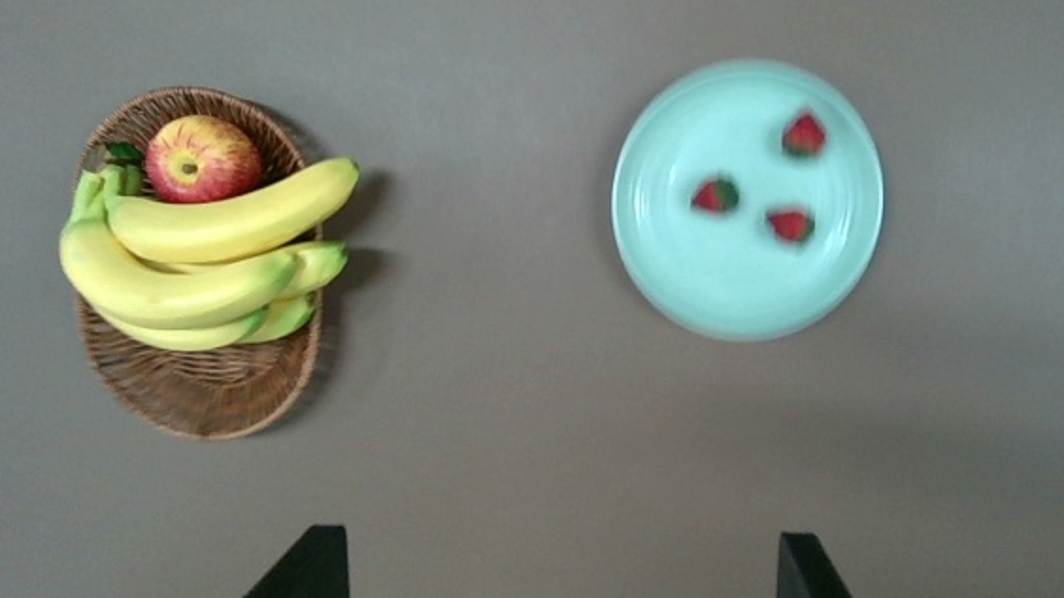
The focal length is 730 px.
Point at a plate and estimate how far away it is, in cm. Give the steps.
Pixel: (714, 272)
Edges: (747, 61), (747, 340)
Size in the image = 340 - 61 = 279 px
Real size: about 20.8 cm
Depth = focal length * real size / size in the image = 730 * 20.8 / 279 = 54.4 cm
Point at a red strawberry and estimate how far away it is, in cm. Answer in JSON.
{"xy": [802, 140], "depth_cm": 53.3}
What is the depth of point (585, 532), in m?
0.610
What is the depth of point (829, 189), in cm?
55.1
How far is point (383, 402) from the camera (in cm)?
60.6
